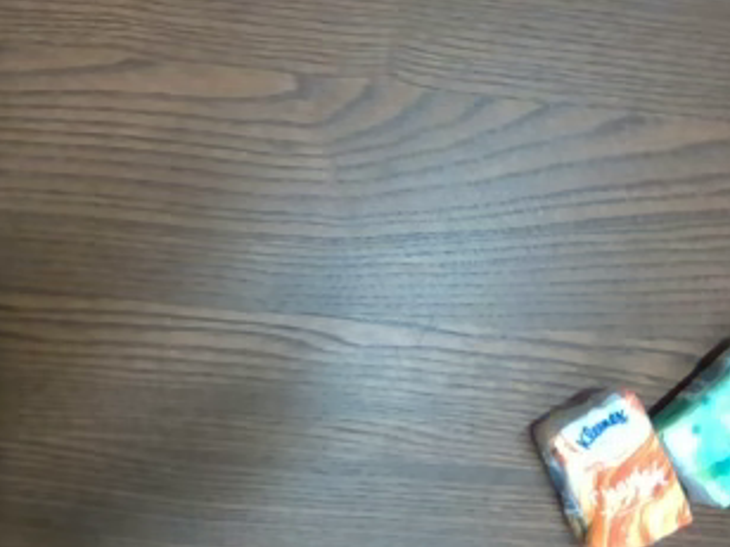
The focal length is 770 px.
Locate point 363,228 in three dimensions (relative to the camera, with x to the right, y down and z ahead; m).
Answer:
(-0.001, -0.023, 0.399)

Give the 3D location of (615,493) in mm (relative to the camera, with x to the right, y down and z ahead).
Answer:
(122, 108, 377)

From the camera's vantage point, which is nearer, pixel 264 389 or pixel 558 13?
pixel 264 389

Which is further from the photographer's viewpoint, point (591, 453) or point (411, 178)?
point (411, 178)

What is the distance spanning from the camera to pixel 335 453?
1.278 feet

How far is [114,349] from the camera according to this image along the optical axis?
378 mm

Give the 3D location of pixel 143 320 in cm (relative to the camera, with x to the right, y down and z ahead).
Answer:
(-11.2, 2.4, 38.1)

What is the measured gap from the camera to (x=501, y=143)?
0.413 metres

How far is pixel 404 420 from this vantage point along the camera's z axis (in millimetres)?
396

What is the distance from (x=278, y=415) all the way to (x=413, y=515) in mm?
87

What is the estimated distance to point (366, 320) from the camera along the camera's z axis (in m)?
0.396

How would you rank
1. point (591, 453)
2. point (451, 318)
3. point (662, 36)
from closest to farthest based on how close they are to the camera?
point (591, 453) → point (451, 318) → point (662, 36)

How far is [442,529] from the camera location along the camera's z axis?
0.395 metres

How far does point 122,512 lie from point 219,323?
0.350 feet

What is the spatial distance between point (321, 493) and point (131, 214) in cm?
17.1

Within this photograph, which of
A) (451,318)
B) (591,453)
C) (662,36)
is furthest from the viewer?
(662,36)

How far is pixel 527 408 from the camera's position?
1.329 ft

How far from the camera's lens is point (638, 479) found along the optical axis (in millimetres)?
379

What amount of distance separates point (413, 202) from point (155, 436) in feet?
0.583

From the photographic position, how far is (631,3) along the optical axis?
429 millimetres

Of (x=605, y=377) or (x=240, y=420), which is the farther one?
(x=605, y=377)

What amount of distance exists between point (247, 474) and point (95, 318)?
109 mm

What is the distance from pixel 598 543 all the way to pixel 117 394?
0.820ft
